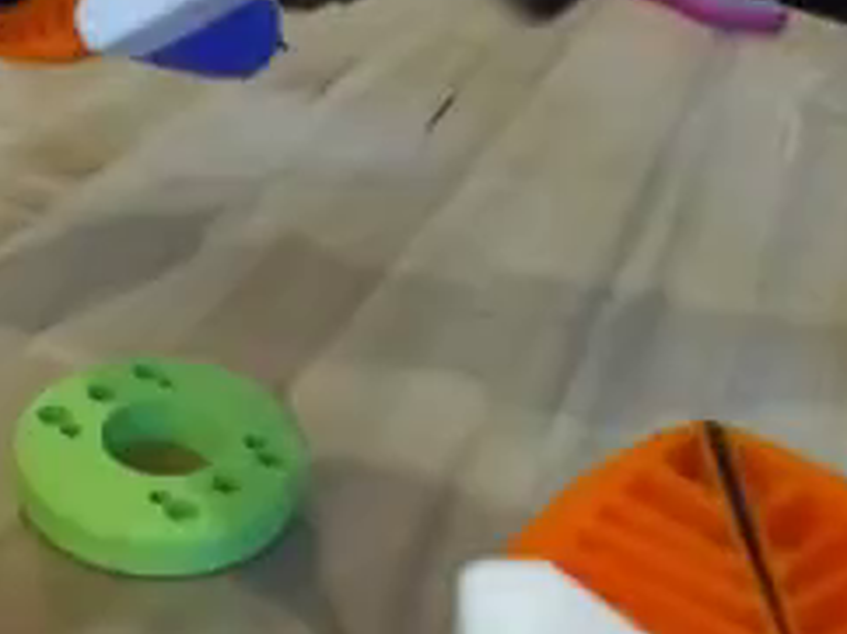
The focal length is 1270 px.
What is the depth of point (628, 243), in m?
0.60
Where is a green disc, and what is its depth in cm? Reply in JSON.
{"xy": [155, 443], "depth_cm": 42.0}
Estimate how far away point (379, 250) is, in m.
0.55
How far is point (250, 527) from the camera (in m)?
0.38
